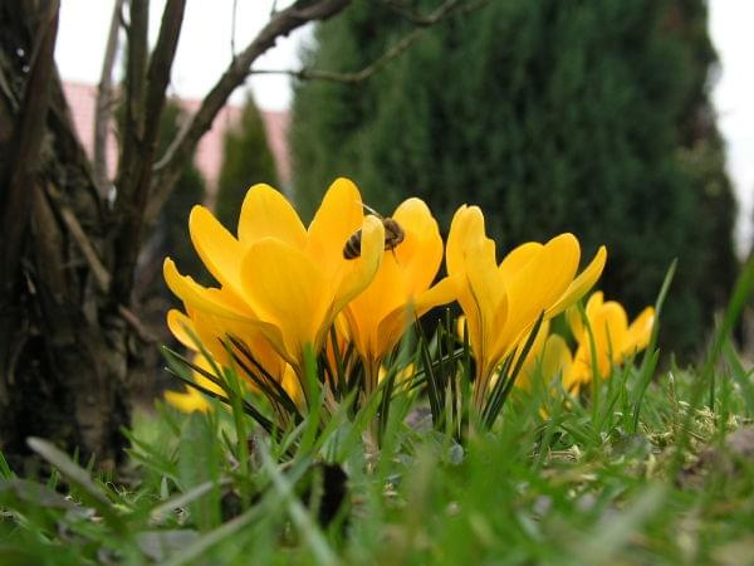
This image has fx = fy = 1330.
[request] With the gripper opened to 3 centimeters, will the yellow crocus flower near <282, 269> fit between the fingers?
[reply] no
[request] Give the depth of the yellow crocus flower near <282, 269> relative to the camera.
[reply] 39.6 centimeters.
